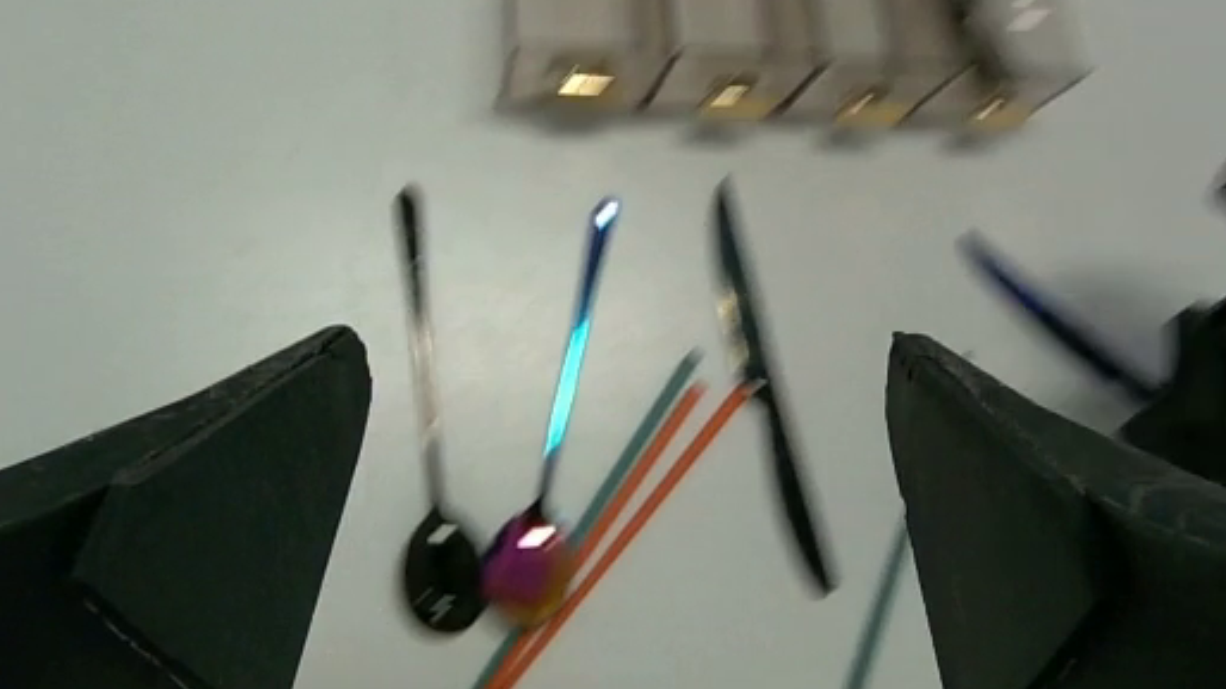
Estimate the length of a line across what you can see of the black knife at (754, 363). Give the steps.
True size: about 19.7 cm
Edges: (713, 210), (813, 581)
Size in pixels = sqrt((813 - 713)^2 + (581 - 210)^2) = 384 px
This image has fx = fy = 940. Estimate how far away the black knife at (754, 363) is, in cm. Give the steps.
Depth = focal length * true size / size in pixels = 940 * 19.7 / 384 = 48.2 cm
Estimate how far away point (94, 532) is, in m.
0.08
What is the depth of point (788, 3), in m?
0.56
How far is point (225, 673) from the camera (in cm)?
10.2
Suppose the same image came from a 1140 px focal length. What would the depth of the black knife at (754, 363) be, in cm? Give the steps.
Depth = focal length * true size / size in pixels = 1140 * 19.7 / 384 = 58.5 cm
